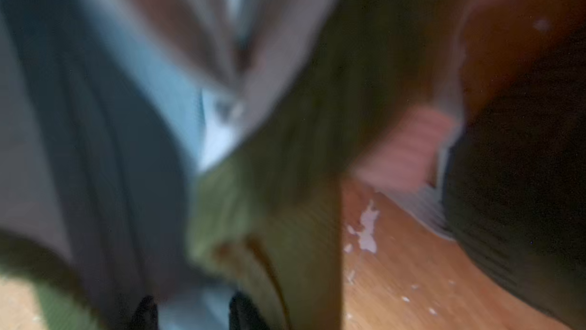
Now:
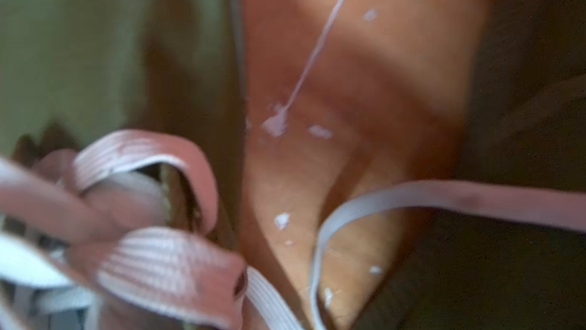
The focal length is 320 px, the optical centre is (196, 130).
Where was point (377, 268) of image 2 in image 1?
[554, 27]
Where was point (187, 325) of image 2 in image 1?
moved
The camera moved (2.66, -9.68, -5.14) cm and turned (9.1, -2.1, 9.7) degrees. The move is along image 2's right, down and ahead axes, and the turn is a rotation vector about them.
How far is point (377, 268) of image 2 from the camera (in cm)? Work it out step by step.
Match in image 1: (554, 27)
Lens distortion: small, but non-square pixels can throw off triangulation
Estimated depth ≈ 15.6 cm
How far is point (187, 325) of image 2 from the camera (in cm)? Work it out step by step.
Match in image 1: it moved, so can't triangulate
Estimated depth ≈ 6.6 cm
